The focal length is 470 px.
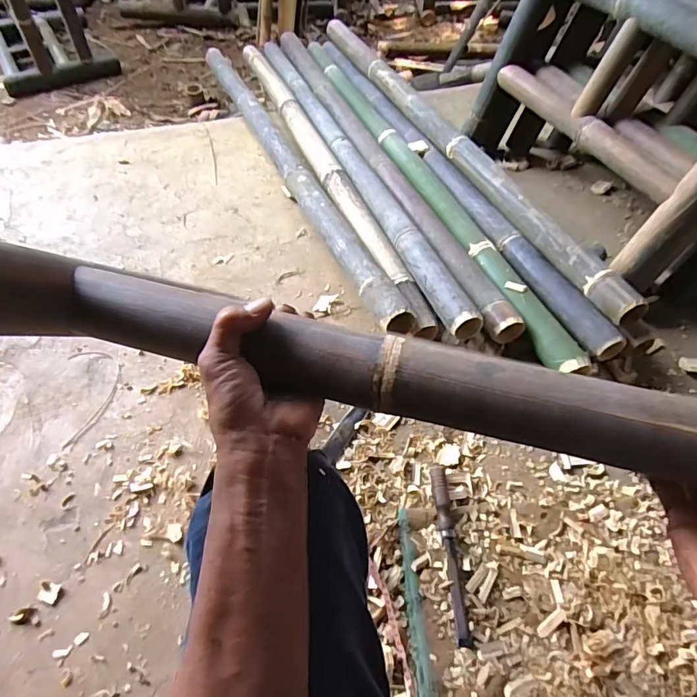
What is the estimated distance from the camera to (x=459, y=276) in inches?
37.64

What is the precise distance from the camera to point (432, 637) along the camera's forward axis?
25.01 inches

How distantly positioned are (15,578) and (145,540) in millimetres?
179

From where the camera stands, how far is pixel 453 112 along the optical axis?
4.887ft

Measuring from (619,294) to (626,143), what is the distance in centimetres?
35.2

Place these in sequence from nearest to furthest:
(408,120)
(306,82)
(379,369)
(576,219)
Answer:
(379,369) < (576,219) < (408,120) < (306,82)

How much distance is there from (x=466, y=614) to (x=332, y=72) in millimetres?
1627

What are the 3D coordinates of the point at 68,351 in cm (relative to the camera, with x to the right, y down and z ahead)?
(-54.3, 0.6, 91.5)

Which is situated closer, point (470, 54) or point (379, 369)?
point (379, 369)

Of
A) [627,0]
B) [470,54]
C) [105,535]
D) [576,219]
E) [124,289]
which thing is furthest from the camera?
[470,54]

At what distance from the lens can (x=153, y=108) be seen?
75.81 inches

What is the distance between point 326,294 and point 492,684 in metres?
0.72

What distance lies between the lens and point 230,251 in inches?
43.58

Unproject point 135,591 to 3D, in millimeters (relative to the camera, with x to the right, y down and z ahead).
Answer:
(-299, 341, 664)

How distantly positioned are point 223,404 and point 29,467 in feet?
2.09

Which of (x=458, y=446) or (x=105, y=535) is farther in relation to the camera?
(x=458, y=446)

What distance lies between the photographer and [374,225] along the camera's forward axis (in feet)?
3.48

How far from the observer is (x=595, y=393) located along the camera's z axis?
314 mm

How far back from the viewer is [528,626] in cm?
64.6

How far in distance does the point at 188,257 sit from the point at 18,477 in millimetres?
558

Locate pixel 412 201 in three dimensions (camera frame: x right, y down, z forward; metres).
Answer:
(0.152, -0.349, 1.121)

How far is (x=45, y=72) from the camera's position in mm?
1916

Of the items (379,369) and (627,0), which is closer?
(379,369)
